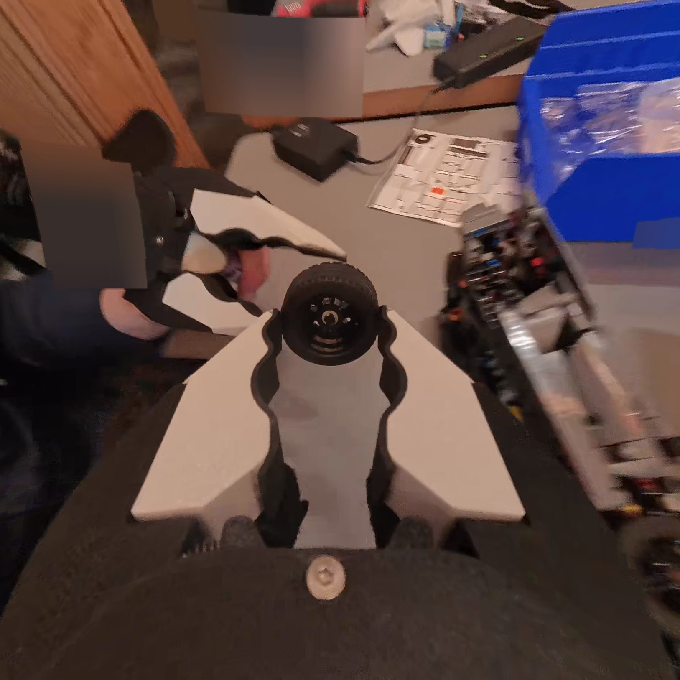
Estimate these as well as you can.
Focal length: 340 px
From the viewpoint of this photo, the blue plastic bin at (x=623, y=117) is 0.370 metres away.
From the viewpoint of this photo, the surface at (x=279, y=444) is 0.075 metres away.
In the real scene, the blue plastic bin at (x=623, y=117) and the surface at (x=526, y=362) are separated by 0.374 metres, point to point.
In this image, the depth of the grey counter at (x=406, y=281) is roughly 0.354 metres.
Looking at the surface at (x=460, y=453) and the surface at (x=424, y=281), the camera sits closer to the surface at (x=460, y=453).
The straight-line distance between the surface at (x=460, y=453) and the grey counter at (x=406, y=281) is 0.296 metres.
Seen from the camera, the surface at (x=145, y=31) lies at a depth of 2.422 metres.
